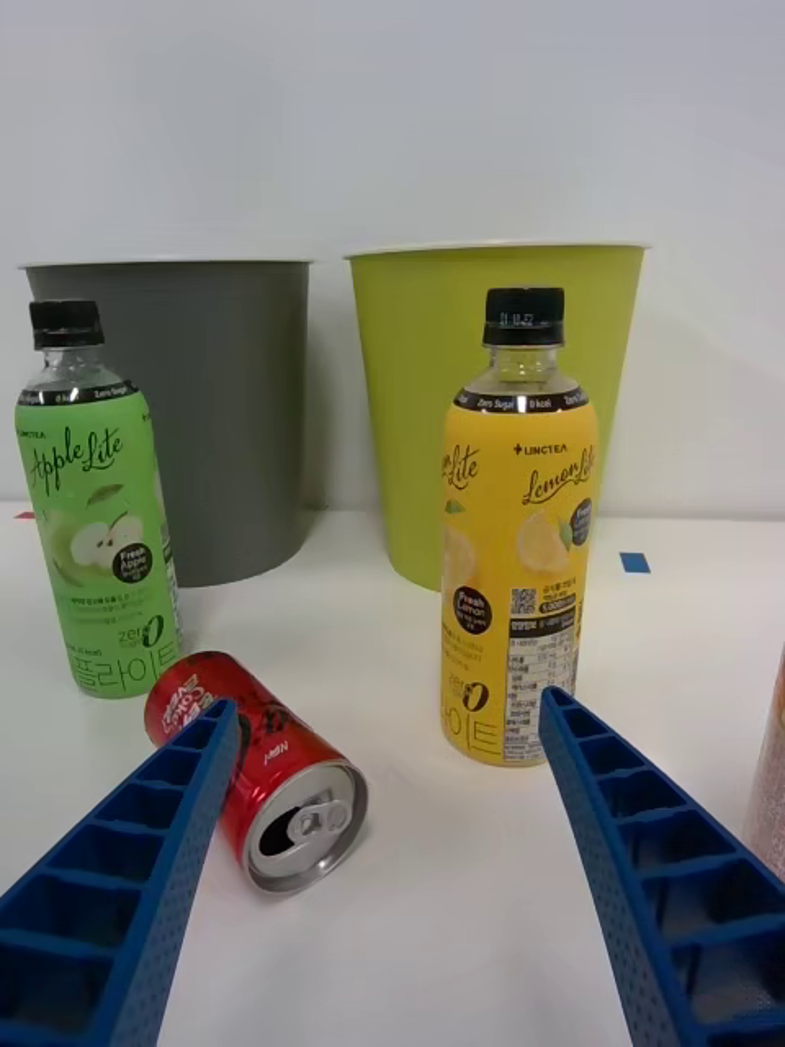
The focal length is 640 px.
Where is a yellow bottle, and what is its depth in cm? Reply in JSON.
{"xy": [519, 467], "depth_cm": 24.1}
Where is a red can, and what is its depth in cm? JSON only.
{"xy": [287, 805], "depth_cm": 22.6}
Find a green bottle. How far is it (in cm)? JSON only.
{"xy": [89, 455], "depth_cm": 29.1}
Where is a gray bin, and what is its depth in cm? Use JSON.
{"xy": [221, 372], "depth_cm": 42.6}
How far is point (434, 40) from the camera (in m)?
0.477
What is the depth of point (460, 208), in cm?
51.8
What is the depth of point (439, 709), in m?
0.338
